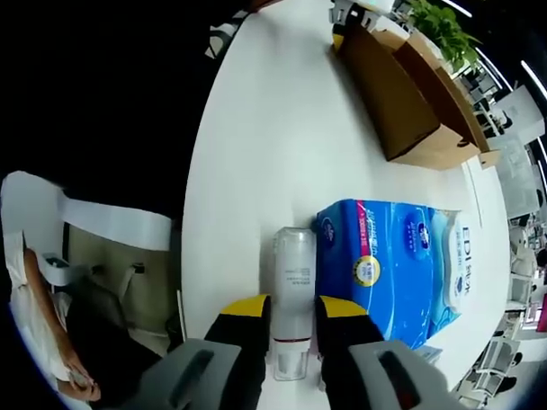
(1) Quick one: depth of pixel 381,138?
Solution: 21.0 cm
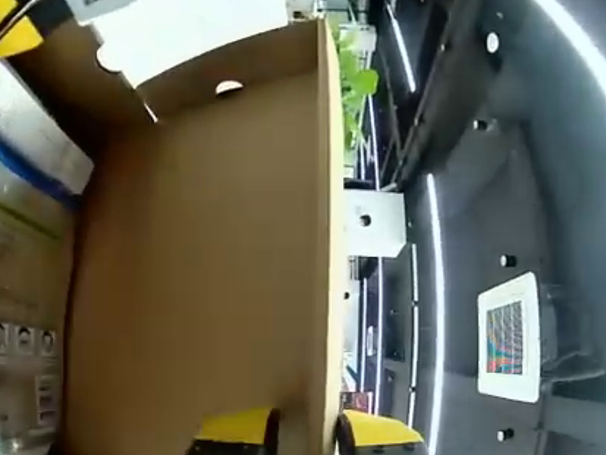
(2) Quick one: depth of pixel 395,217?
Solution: 558.9 cm
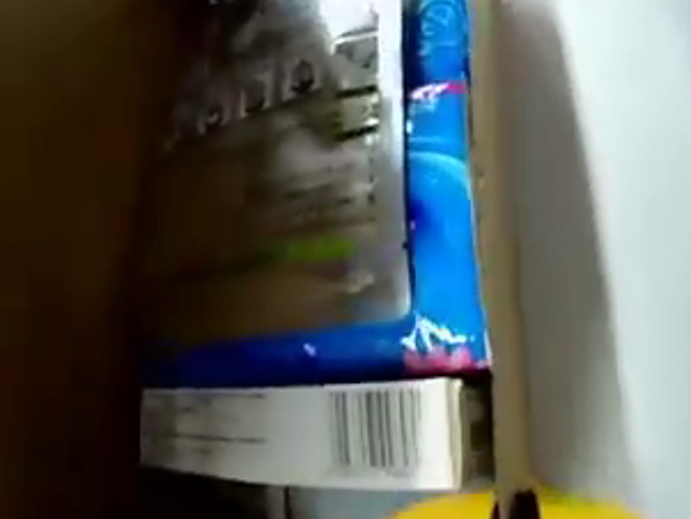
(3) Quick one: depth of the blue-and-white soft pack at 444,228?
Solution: 13.7 cm
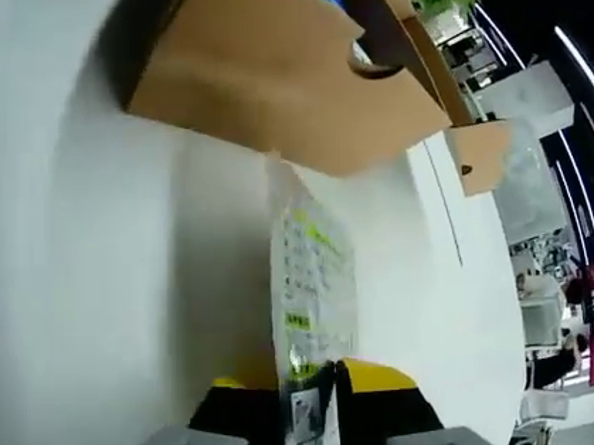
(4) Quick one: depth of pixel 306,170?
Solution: 19.7 cm
